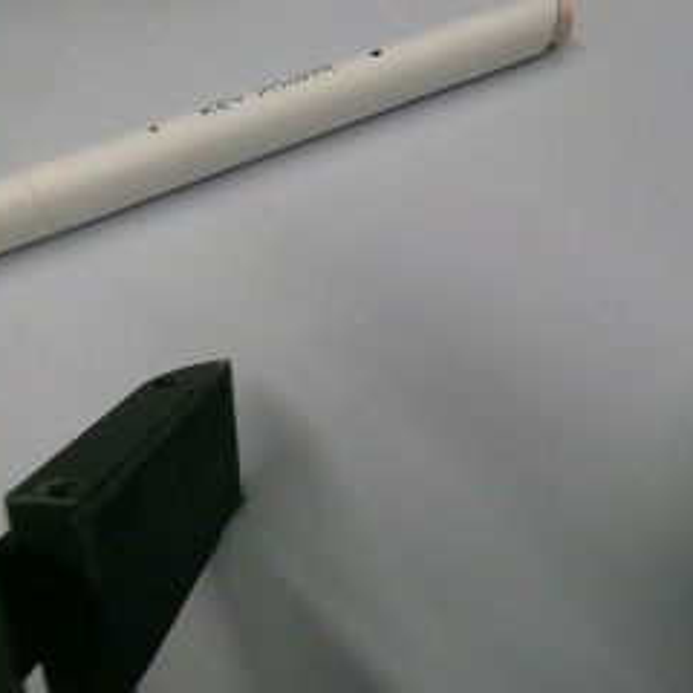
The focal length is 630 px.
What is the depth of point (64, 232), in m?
0.125
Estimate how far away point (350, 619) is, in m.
0.093
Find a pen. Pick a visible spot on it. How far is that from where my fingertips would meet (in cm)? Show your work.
Where the fingertips would meet: at (484, 382), depth ≈ 11.2 cm
Pen: at (215, 122), depth ≈ 12.4 cm
Forward = object depth - fingertip depth = 12.4 - 11.2 = 1.2 cm
Right of the fingertips ≈ -5.2 cm
Down from the fingertips ≈ -5.1 cm
Distance = sqrt(forward^2 + right^2 + down^2) = sqrt(1.2^2 + (-5.2)^2 + (-5.1)^2) = 7.4 cm
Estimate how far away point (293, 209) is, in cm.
12.8
